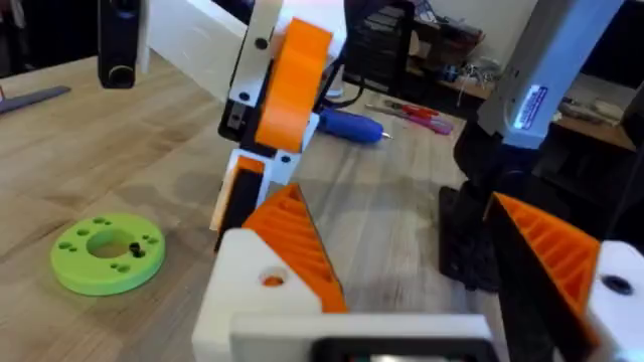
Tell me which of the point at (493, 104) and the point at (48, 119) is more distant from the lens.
the point at (48, 119)
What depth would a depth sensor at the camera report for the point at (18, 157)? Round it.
43 centimeters
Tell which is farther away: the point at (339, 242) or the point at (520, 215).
the point at (339, 242)
